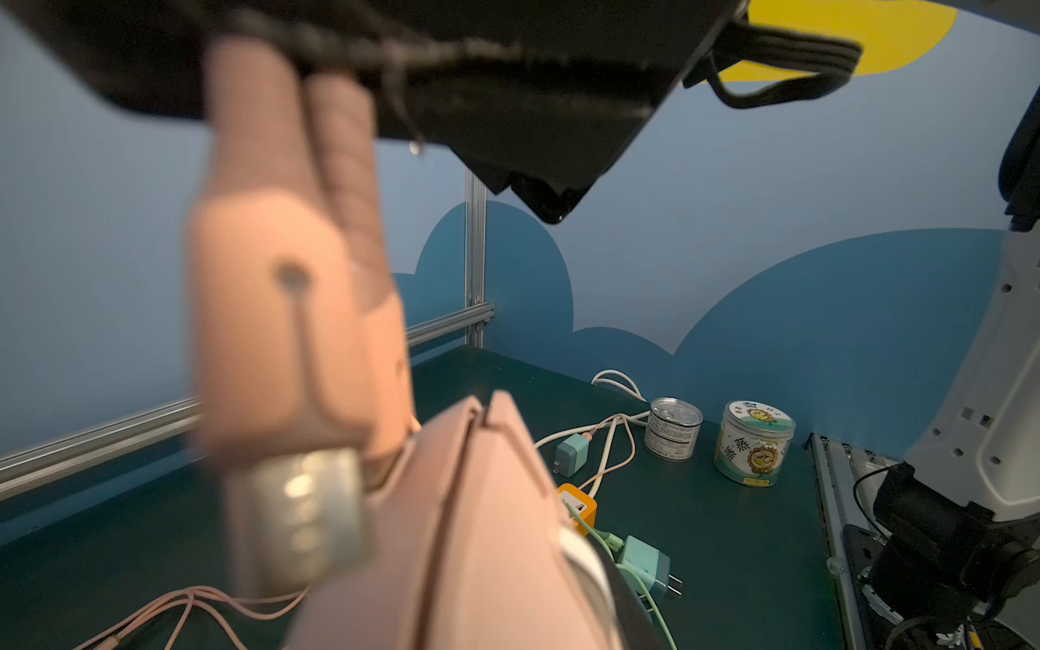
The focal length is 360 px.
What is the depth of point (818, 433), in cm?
60.3
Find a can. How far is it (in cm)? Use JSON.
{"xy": [756, 431], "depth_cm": 47.0}
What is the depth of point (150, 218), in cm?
41.2
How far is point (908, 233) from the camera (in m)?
0.49
